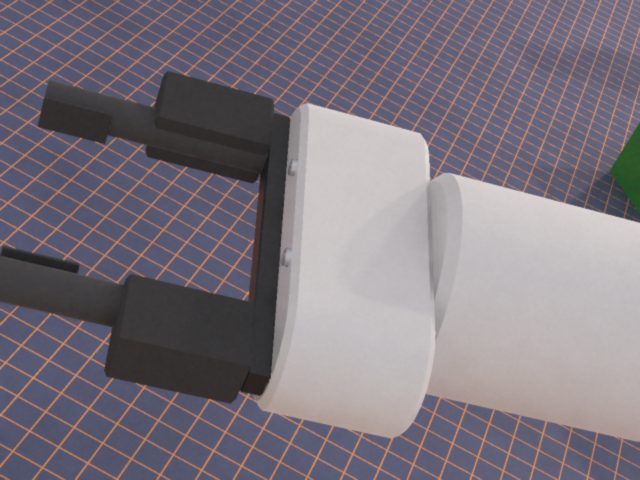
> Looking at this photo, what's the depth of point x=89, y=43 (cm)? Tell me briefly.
Approximately 66.2 cm.
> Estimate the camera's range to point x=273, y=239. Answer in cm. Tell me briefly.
35.3 cm, roughly.
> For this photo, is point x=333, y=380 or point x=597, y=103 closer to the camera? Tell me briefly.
Point x=333, y=380 is closer.
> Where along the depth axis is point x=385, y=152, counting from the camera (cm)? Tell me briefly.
Its depth is about 36.9 cm.
